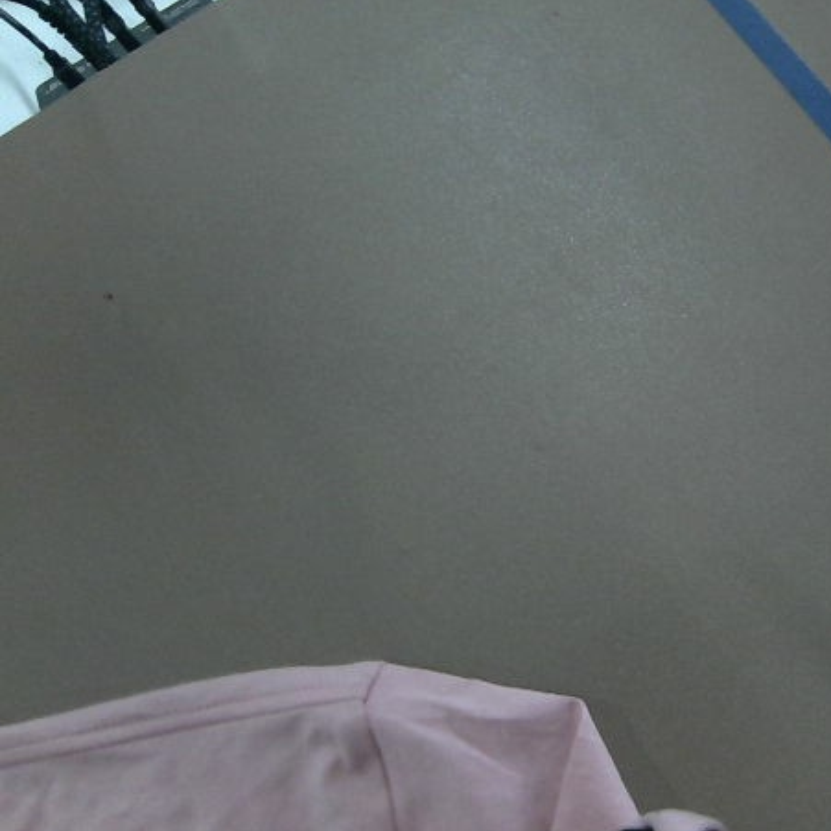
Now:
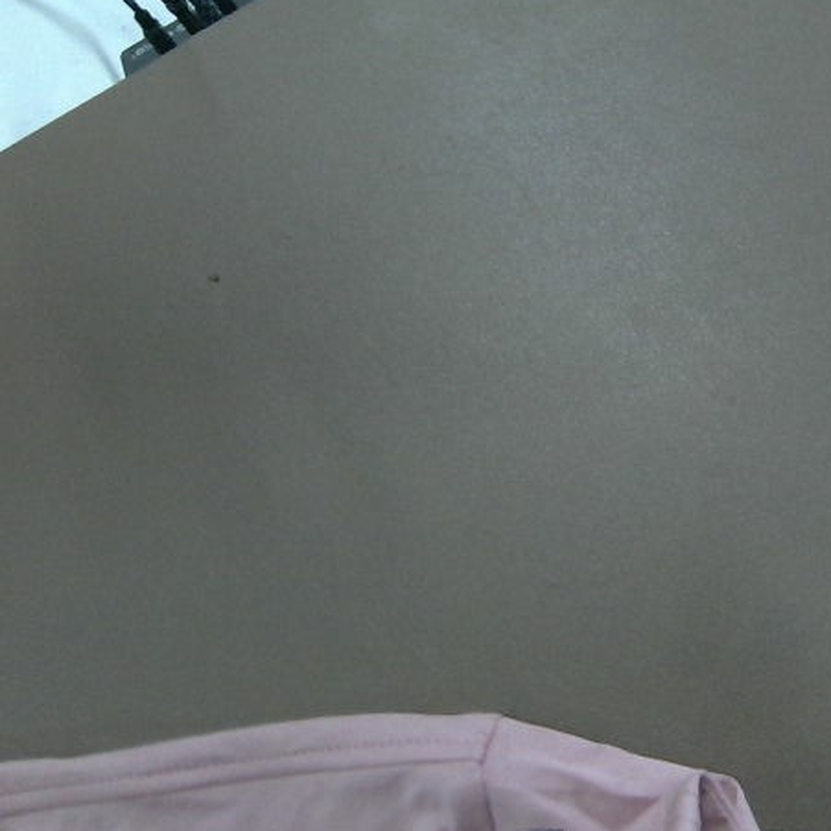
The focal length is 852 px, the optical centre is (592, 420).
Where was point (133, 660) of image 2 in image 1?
[61, 638]
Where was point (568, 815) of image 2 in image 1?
[441, 738]
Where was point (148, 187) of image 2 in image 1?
[51, 218]
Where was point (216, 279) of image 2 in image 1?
[118, 298]
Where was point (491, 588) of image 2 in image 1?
[371, 554]
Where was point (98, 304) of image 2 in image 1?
[12, 327]
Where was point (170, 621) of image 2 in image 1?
[92, 603]
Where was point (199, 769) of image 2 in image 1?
[124, 726]
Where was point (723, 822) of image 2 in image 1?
[569, 733]
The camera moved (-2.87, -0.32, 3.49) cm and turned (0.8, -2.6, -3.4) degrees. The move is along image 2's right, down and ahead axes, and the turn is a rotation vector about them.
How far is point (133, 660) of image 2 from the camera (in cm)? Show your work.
Same point in image 1: (61, 638)
Lens distortion: small
With the camera's turn undone = (61, 638) rotated by (-0.8, 2.6, 3.4) degrees = (100, 615)
Disparity in y = 615 - 660 = -45 px
Pixels from centre = 615 - 420 = 195 px
Depth = (focal length · move down - pixels from centre · move ahead) / disparity = (852 · (-0.32) - 195 · 3.49) / (-45) = (-272.64 - 680.55) / (-45) = -953.19 / (-45) = 21.2 cm
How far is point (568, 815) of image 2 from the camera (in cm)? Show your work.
Same point in image 1: (441, 738)
Lens distortion: small
With the camera's turn undone = (441, 738) rotated by (-0.8, 2.6, 3.4) degrees = (461, 741)
Disparity in x = 461 - 568 = -107 px
Pixels from centre = 461 - 592 = -131 px
Depth = (focal length · move right - pixels from centre · move ahead) / disparity = (852 · (-2.87) - (-131) · 3.49) / (-107) = (-2445.24 - (-457.19)) / (-107) = -1988.05 / (-107) = 18.6 cm
